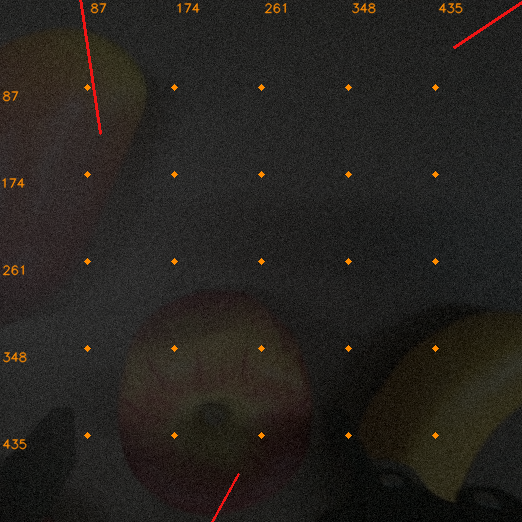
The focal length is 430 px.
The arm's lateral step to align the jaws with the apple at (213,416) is 0.7 cm to the right.
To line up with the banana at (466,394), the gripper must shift right.
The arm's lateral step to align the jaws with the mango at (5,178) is 5.7 cm to the left.
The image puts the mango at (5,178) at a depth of 13.2 cm.
